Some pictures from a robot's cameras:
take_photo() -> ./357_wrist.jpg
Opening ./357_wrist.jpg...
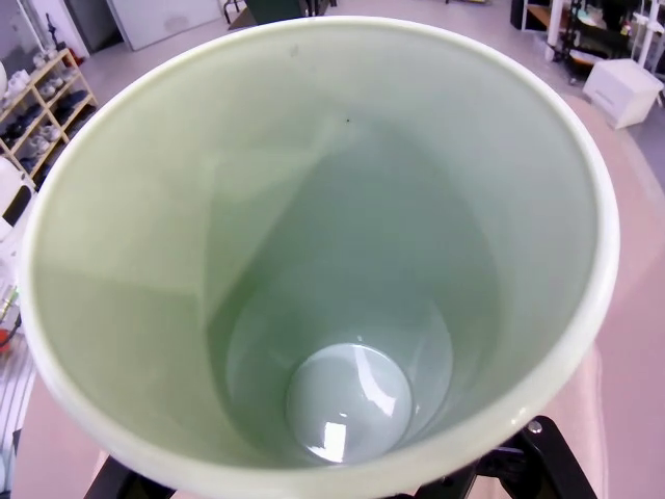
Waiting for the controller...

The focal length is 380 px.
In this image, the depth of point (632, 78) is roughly 4.4ft.
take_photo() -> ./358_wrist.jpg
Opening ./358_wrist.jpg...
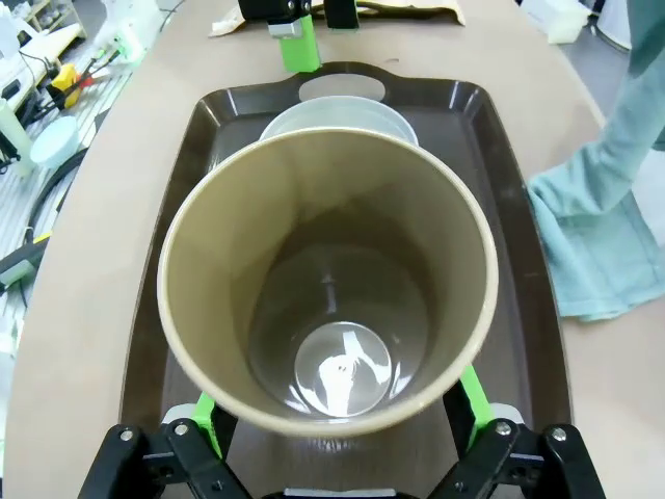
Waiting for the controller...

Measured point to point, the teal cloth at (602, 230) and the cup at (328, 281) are 0.9ft apart.
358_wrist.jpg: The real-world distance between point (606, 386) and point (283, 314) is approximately 0.8ft.
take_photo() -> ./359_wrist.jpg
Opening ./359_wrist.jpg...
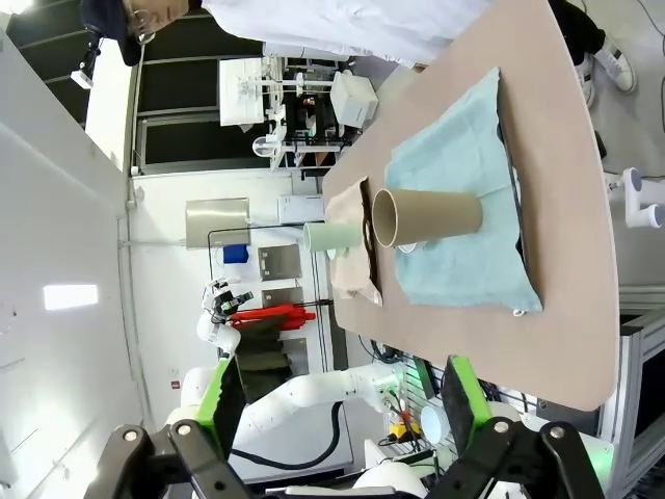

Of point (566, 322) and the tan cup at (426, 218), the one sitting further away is the tan cup at (426, 218).
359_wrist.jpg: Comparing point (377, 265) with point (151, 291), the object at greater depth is point (151, 291).
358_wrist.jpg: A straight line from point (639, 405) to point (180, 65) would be 2.0ft long.
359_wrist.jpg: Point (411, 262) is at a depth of 2.6ft.
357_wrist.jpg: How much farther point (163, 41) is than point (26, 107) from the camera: 3.7ft.
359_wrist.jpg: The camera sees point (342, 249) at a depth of 3.6ft.
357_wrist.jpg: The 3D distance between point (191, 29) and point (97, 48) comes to 5.4ft.
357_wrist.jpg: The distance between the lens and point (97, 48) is 11.6ft.
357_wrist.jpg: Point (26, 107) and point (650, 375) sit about 10.9ft from each other.
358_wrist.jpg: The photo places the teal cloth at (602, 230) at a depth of 0.9ft.
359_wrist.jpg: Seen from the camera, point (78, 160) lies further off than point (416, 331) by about 6.3ft.
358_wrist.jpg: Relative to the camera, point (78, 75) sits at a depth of 2.1ft.
